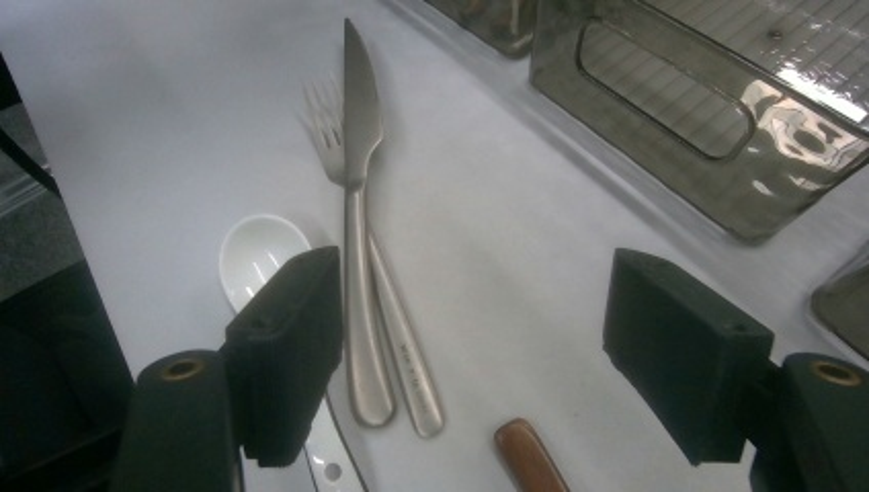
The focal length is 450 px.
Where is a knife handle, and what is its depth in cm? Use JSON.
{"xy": [417, 386], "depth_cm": 18.6}
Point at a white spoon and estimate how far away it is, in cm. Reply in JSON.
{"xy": [263, 240], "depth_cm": 20.5}
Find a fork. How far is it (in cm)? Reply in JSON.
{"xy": [320, 95], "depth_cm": 27.0}
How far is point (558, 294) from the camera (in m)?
0.202
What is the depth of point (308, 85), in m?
0.275
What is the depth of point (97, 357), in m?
0.264
